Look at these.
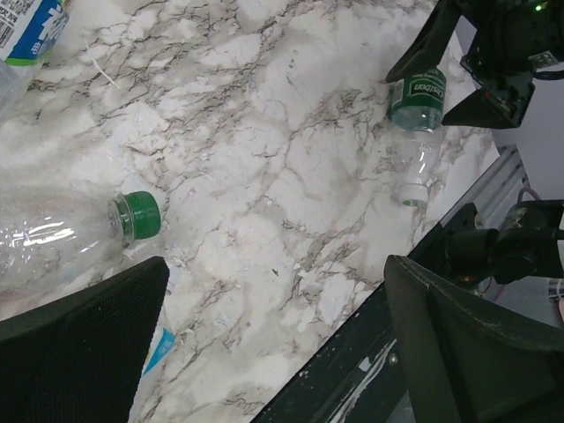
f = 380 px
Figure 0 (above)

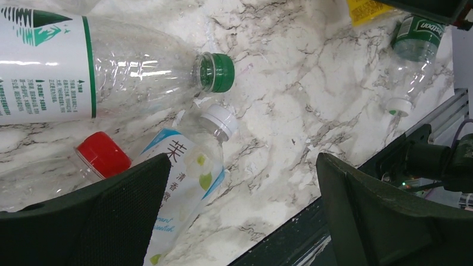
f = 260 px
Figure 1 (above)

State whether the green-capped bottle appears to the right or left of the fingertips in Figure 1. right
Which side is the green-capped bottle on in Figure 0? left
